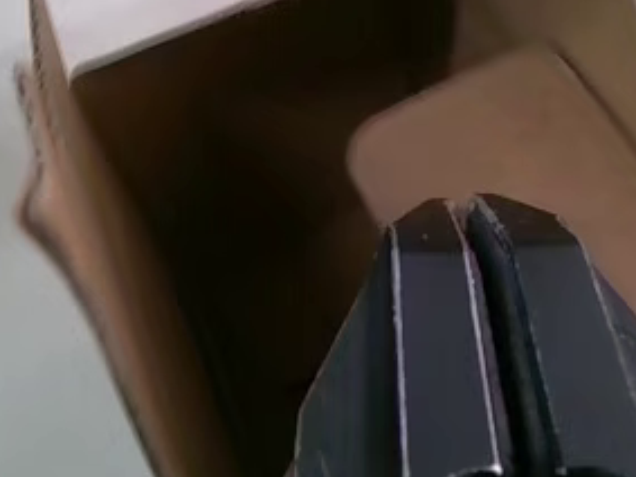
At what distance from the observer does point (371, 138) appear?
134mm

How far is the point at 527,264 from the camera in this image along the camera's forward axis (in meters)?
0.073

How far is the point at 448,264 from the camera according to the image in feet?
0.240

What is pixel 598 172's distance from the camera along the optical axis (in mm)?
117

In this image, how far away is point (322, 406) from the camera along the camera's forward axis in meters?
0.068

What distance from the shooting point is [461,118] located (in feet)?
0.422

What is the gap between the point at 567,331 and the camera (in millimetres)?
67

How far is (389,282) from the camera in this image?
0.237ft

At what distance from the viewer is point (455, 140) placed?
0.418 feet

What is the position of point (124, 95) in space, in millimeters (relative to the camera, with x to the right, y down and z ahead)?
(-35, -26, 163)
